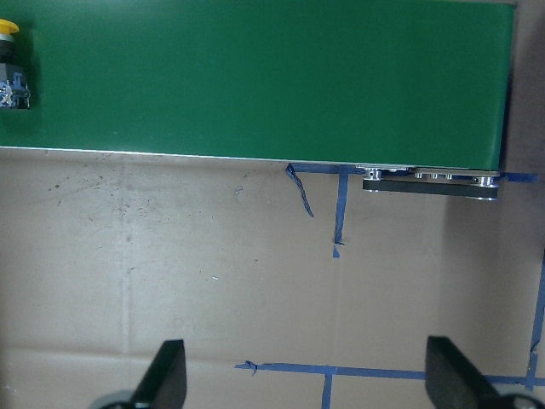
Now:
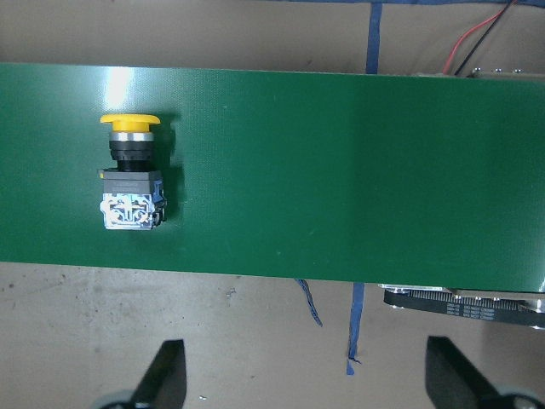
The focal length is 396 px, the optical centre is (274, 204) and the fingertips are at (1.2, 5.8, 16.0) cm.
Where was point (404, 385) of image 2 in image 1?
[380, 265]
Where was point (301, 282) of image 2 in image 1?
[296, 179]
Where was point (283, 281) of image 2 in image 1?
[281, 179]
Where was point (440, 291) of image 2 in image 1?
[405, 172]
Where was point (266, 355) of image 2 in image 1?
[267, 242]
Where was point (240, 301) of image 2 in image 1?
[246, 197]
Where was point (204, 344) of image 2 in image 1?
[217, 233]
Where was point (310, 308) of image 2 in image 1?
[303, 201]
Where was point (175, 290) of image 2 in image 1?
[193, 188]
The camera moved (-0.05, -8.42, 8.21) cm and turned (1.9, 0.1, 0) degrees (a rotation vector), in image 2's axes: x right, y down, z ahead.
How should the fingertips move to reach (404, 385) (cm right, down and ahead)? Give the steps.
In image 1: (380, 265)
Lens distortion: small
With the camera's turn undone = (380, 265) rotated by (-1.9, -0.1, 0) degrees = (380, 278)
Parallax in y = 278 − 385 = -107 px
Pixels from centre = 278 − 204 = 74 px
Depth = (focal length × move down − pixels from centre × move ahead) / parallax = (396 × (-8.42) − 74 × 8.21) / (-107) = (-3334.32 − 607.54) / (-107) = -3941.86 / (-107) = 36.8 cm
Right of the camera = (x − centre x) × depth / focal length = (404 − 274) × 36.8 / 396 = 12.1 cm
Down from the camera = (y − centre y) × depth / focal length = (385 − 204) × 36.8 / 396 = 16.8 cm
From the fingertips = (right, down, depth) − fingertips = (12.1, 16.8, 36.8) − (1.2, 5.8, 16.0) = (10.9, 11.0, 20.8) cm
Between the fingers? no
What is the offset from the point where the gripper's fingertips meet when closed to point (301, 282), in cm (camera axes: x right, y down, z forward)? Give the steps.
In image 1: (296, 179)
Lens distortion: small
With the camera's turn undone = (296, 179) rotated by (-1.9, -0.1, 0) degrees = (295, 192)
Parallax in y = 192 − 282 = -90 px
Pixels from centre = 192 − 204 = -12 px
Depth = (focal length × move down − pixels from centre × move ahead) / parallax = (396 × (-8.42) − (-12) × 8.21) / (-90) = (-3334.32 − (-98.52)) / (-90) = -3235.8 / (-90) = 36.0 cm
Right of the camera = (x − centre x) × depth / focal length = (301 − 274) × 36.0 / 396 = 2.5 cm
Down from the camera = (y − centre y) × depth / focal length = (282 − 204) × 36.0 / 396 = 7.1 cm
From the fingertips = (right, down, depth) − fingertips = (2.5, 7.1, 36.0) − (1.2, 5.8, 16.0) = (1.3, 1.3, 20.0) cm
Between the fingers? no
